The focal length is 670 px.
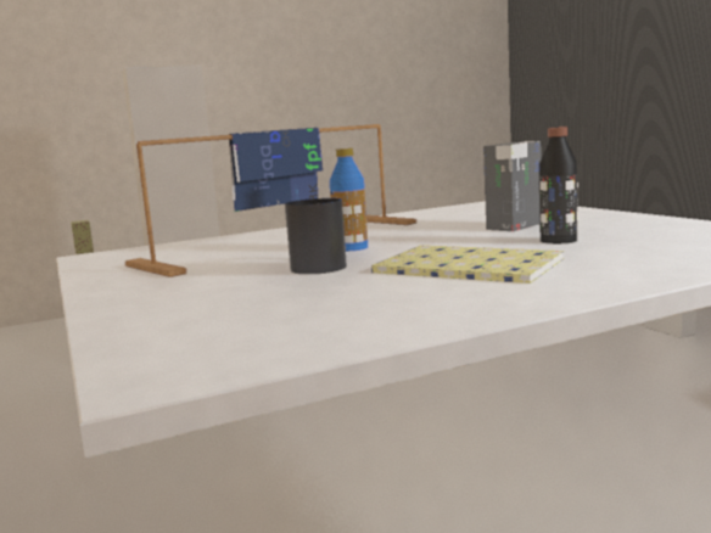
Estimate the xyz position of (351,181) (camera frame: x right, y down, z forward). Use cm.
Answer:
(-0.7, -14.2, 112.2)

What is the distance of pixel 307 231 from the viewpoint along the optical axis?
0.971m

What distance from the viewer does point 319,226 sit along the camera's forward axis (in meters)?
0.970

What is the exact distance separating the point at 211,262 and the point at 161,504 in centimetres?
115.1

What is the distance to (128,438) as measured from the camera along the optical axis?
0.532 metres

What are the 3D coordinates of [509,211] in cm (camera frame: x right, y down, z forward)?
(28.0, -10.1, 122.2)

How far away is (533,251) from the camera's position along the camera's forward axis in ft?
3.231

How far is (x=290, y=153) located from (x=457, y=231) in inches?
13.65

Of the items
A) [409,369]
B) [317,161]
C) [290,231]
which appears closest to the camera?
[409,369]

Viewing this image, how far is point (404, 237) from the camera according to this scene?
1.243 meters

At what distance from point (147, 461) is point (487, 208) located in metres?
1.566

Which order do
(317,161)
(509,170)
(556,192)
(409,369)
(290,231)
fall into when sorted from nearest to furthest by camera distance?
(409,369)
(290,231)
(556,192)
(509,170)
(317,161)

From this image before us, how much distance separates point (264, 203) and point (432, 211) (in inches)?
19.22

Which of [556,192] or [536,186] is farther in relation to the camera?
[536,186]

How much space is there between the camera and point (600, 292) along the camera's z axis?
0.783m

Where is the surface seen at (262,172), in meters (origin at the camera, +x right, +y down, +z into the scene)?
(-0.169, -0.171, 1.209)

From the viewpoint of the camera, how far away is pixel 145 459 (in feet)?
7.423

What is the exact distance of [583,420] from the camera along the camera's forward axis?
234.1 cm

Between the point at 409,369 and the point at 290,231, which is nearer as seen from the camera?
the point at 409,369

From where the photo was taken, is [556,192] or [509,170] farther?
[509,170]

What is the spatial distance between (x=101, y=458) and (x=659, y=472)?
178.7cm

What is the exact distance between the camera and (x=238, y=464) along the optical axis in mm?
2189

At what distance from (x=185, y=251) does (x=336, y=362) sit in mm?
727
